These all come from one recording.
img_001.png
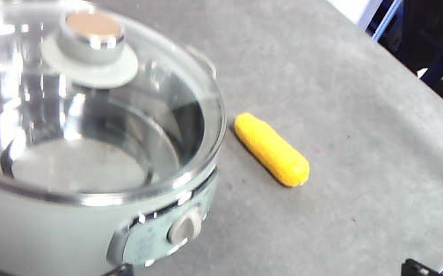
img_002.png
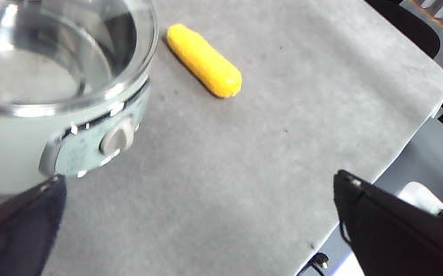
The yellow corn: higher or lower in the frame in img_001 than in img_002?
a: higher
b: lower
b
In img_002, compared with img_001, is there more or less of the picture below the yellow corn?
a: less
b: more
b
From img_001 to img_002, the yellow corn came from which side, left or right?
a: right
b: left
a
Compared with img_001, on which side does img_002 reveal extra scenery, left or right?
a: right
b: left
a
